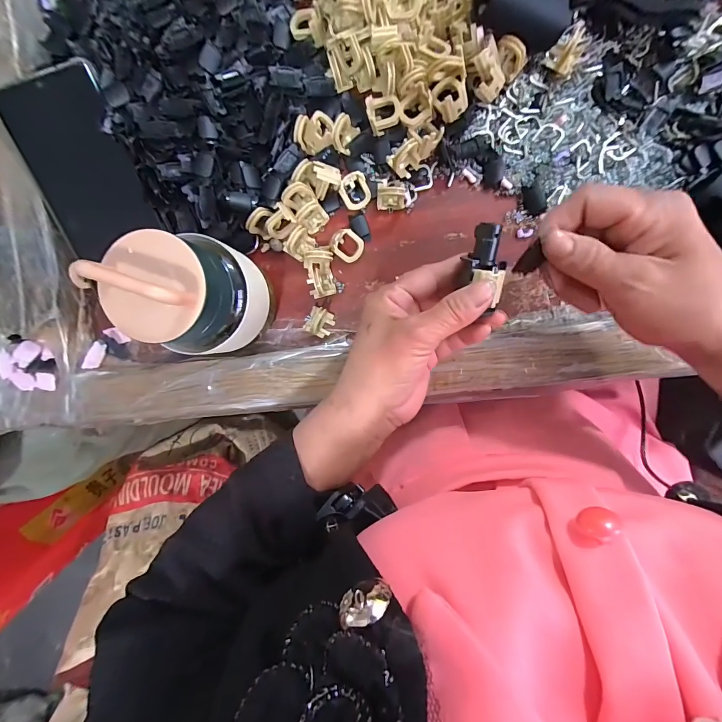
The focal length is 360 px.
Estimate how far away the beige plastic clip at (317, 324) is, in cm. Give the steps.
Edge pixels: (325, 308), (313, 335)
True size: about 2.4 cm
Size in pixels = sqrt((325 - 313)^2 + (335 - 308)^2) = 30 px
Depth = focal length * true size / size in pixels = 360 * 2.4 / 30 = 28.8 cm
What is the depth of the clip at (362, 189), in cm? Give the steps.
Edge pixels: (348, 173), (361, 210)
True size: about 3.0 cm
Size in pixels = sqrt((361 - 348)^2 + (210 - 173)^2) = 39 px
Depth = focal length * true size / size in pixels = 360 * 3.0 / 39 = 27.7 cm
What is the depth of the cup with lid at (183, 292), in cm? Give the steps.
Edge pixels: (70, 278), (270, 301)
True size: about 12.4 cm
Size in pixels = sqrt((270 - 70)^2 + (301 - 278)^2) = 201 px
Depth = focal length * true size / size in pixels = 360 * 12.4 / 201 = 22.2 cm
